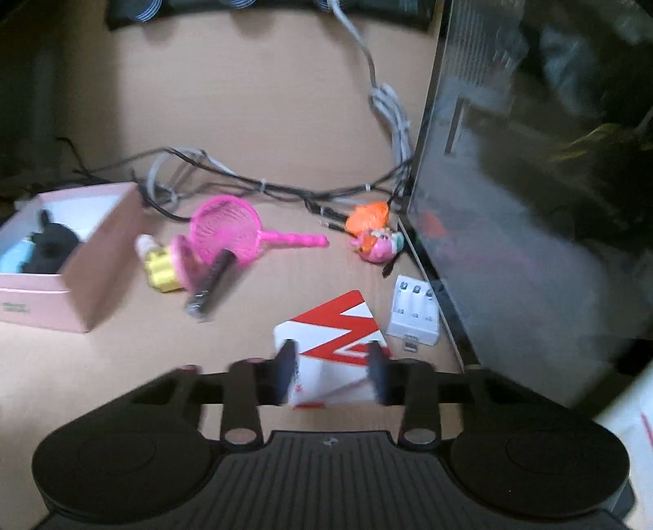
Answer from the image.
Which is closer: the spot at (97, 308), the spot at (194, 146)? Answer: The spot at (97, 308)
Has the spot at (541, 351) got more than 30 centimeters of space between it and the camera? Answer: No
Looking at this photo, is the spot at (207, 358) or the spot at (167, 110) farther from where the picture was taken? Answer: The spot at (167, 110)
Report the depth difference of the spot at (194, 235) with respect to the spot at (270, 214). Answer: -13.4 centimeters
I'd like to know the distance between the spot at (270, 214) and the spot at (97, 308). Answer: 26.2 centimeters
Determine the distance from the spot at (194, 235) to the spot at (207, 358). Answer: 13.0 centimeters
